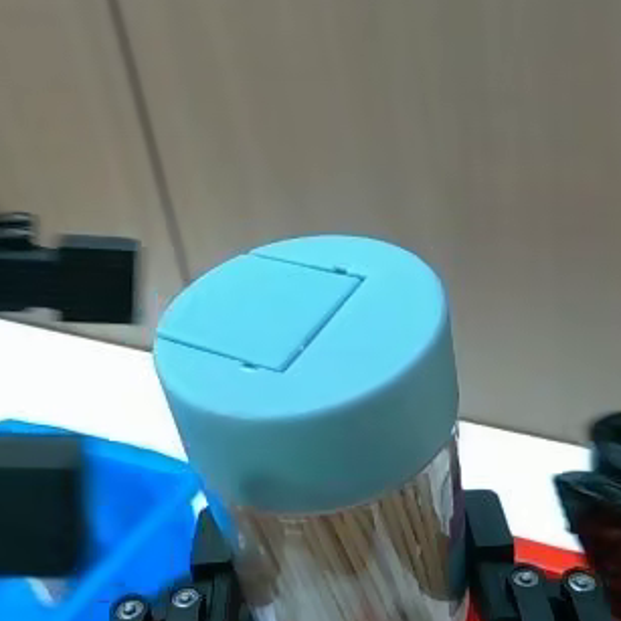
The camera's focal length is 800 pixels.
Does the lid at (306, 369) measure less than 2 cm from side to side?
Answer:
no
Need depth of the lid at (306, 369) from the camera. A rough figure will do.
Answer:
Roughly 11 cm.
